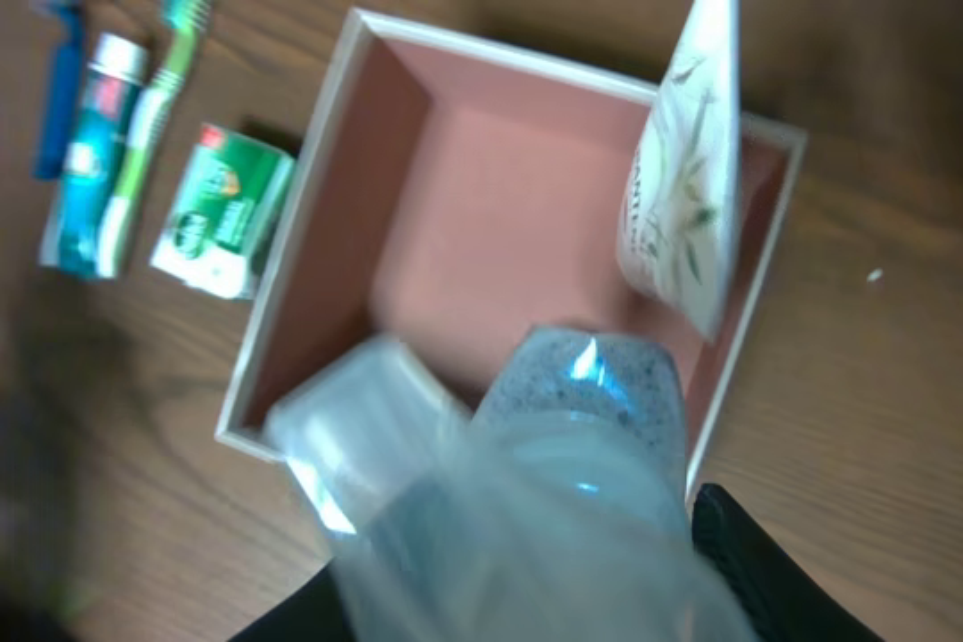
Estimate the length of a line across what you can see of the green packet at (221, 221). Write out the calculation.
Physical span ≈ 8.7 cm
Opposite edges: (197, 288), (253, 139)
Apparent span = √((253 − 197)² + (288 − 139)²) = 159 px
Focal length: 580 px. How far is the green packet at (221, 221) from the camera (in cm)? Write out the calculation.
Depth = focal length × physical span ÷ apparent span = 580 × 8.7 ÷ 159 = 31.7 cm
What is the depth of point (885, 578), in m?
0.29
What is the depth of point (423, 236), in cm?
32.8
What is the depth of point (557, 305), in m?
0.32
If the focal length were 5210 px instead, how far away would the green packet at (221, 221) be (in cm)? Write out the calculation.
Depth = focal length × physical span ÷ apparent span = 5210 × 8.7 ÷ 159 = 285.1 cm
